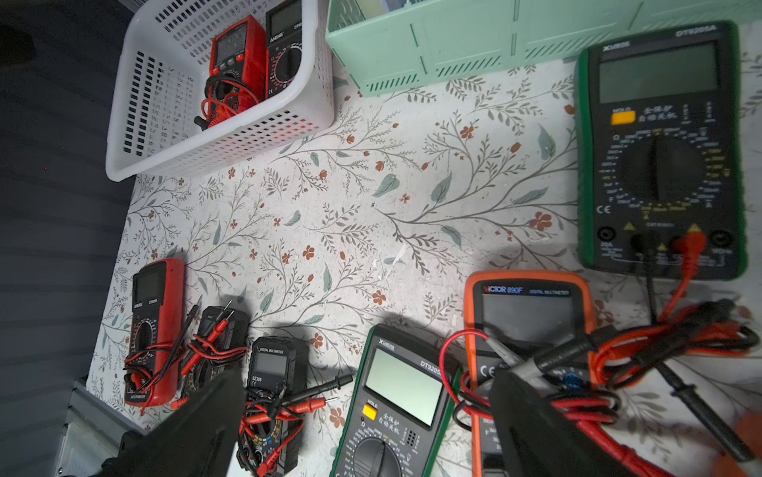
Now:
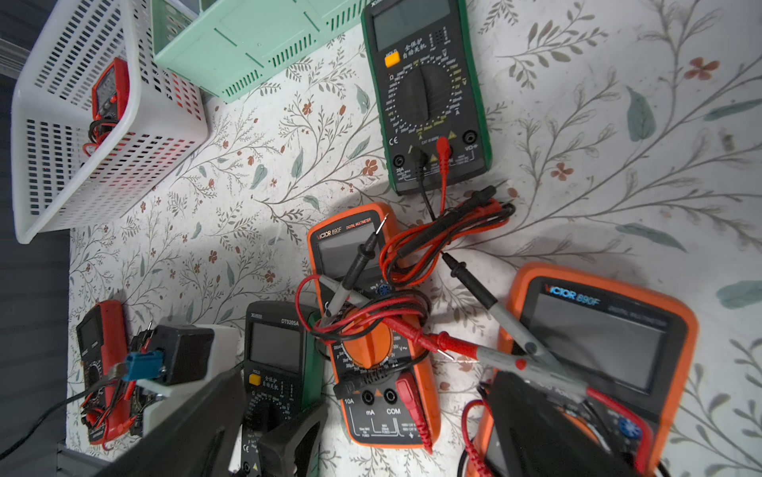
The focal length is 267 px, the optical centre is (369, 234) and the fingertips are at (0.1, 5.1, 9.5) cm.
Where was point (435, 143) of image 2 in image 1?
[674, 233]
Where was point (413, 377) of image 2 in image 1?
out of view
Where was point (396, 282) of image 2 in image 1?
[607, 383]
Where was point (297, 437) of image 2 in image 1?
out of view
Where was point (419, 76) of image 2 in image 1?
[651, 146]
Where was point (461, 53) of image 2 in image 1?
[728, 139]
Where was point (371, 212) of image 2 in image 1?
[571, 285]
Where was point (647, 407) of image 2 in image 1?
out of view
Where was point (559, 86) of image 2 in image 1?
out of view
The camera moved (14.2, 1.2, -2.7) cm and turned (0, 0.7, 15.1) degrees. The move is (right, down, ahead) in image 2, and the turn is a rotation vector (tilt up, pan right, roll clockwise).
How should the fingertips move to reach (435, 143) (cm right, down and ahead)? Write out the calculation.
Match in image 1: (674, 233)
Lens distortion: small
Corrected for the turn = (674, 233) rotated by (0, -0.7, -15.1) degrees = (656, 155)
Parallax in x = 656 - 435 = 221 px
Pixels from centre = 656 - 369 = 287 px
Depth = (focal length * move right - pixels from centre * move ahead) / parallax = (267 * 14.2 - 287 * (-2.7)) / 221 = (3791.4 - (-774.9)) / 221 = 4566.3 / 221 = 20.7 cm
Right of the camera ~ 5.1 cm
Down from the camera ~ -6.5 cm
Offset = (right, down, depth) - fingertips = (5.1, -6.5, 20.7) - (0.1, 5.1, 9.5) = (5.0, -11.6, 11.2) cm
Between the fingers? no
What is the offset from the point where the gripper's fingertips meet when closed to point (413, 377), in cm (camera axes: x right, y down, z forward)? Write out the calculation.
Match in image 1: out of view, so can't triangulate
Estimated depth ~ 19.4 cm
Right of the camera ~ 3.2 cm
Down from the camera ~ 9.7 cm
Offset = (right, down, depth) - fingertips = (3.2, 9.7, 19.4) - (0.1, 5.1, 9.5) = (3.1, 4.6, 9.9) cm
Between the fingers? no
